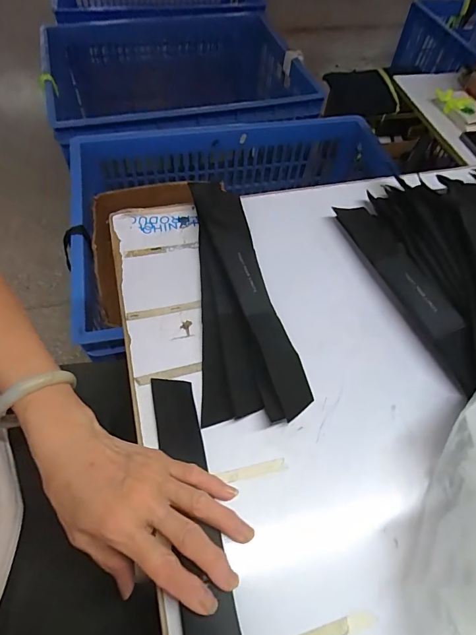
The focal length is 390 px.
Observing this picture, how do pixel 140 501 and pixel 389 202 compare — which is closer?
pixel 140 501

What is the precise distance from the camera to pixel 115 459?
0.957 ft

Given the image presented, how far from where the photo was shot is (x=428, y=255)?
0.43 metres

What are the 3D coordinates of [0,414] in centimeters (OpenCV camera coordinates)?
(-18.5, 7.5, 30.1)

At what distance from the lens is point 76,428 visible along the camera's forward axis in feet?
0.97

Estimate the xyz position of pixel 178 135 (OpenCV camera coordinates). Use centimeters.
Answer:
(-16.3, -49.5, 105.4)

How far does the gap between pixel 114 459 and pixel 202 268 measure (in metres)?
0.21

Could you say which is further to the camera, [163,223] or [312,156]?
[312,156]

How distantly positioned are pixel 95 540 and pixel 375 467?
0.23m

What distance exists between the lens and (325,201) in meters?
0.50

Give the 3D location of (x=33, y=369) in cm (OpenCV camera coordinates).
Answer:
(-16.1, 4.1, 30.5)

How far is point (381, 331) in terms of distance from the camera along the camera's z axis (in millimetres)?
402

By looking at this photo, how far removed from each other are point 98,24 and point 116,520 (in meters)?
1.60

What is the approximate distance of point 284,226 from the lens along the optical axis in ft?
1.61

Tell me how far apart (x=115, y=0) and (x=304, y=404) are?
1.91 meters

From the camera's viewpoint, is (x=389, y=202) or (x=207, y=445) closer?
(x=207, y=445)

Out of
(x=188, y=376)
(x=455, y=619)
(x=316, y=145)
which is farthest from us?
(x=316, y=145)

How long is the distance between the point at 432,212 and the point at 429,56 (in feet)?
5.46

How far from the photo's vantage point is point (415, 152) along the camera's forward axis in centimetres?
96.9

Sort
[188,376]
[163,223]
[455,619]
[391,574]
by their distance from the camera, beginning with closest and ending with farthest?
[455,619]
[391,574]
[188,376]
[163,223]

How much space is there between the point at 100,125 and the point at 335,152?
25.98 inches

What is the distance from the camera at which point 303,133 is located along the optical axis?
3.583 ft

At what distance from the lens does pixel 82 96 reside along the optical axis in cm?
142.9
